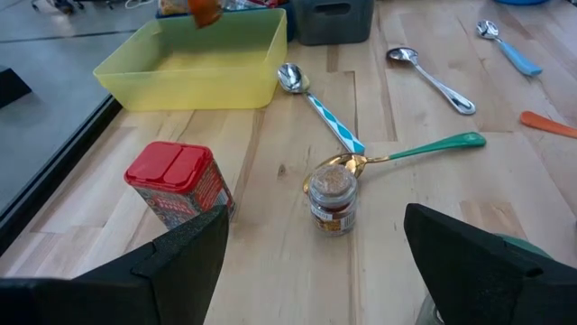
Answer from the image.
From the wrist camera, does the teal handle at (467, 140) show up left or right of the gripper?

right

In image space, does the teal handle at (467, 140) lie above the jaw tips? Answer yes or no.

yes

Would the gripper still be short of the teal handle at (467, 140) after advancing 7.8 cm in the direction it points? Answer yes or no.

yes

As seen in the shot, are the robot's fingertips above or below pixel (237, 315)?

above

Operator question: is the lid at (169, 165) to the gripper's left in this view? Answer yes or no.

yes

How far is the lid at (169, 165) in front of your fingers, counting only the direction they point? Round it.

12 cm

